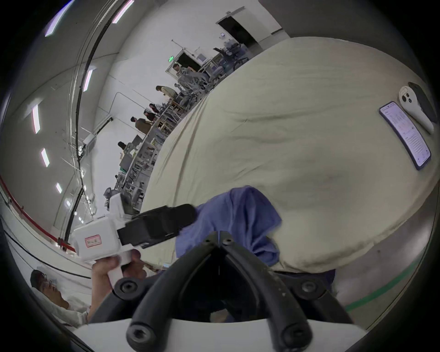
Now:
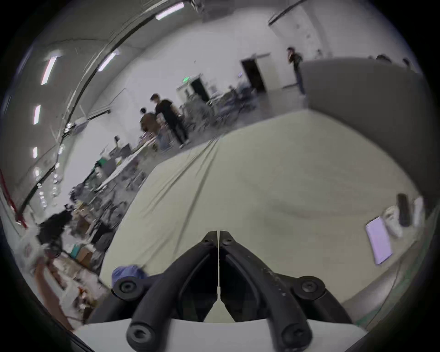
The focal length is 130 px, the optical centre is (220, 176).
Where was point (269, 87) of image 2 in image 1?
[257, 38]
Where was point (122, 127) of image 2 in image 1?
[129, 126]
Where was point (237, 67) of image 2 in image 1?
[217, 29]
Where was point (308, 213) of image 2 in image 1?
[295, 114]
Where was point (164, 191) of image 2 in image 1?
[169, 157]
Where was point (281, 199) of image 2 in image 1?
[264, 112]
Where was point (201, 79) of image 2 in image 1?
[186, 53]
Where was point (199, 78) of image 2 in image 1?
[183, 53]
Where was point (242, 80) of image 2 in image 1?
[227, 39]
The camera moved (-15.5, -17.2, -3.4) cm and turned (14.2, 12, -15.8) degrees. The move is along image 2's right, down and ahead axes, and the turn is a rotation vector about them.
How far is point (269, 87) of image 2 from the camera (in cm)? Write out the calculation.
Match in image 1: (257, 38)
Lens distortion: too large to triangulate
Depth ≈ 537.7 cm
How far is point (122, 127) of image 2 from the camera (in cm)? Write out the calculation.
Match in image 1: (129, 126)
Lens distortion: too large to triangulate
Depth ≈ 655.2 cm
